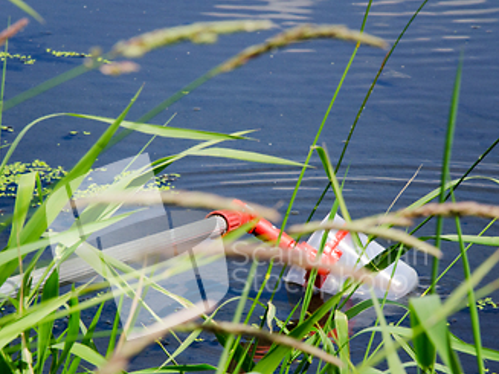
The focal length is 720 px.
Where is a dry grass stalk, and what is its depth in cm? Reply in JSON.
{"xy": [421, 214], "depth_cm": 40.4}
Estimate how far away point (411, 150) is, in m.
1.333
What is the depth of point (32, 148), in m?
1.307
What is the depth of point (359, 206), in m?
1.195
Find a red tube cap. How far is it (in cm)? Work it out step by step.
Location: (234, 217)
Edges: (206, 216), (255, 219)
Span in pixels = sqrt((255 - 206)^2 + (219 - 216)^2) = 49 px
Actual span ≈ 6.2 cm
Distance = focal length * actual span / span in pixels = 720 * 6.2 / 49 = 91.1 cm
